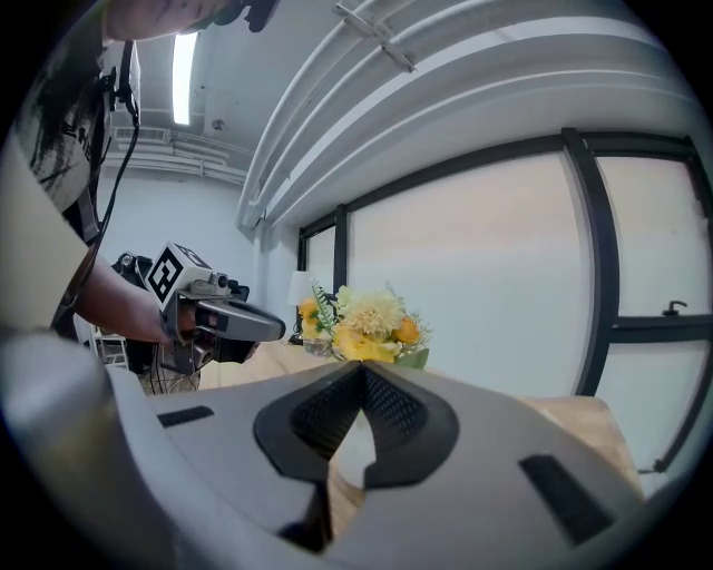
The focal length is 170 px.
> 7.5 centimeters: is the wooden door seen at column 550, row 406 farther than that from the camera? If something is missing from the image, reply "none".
none
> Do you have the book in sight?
no
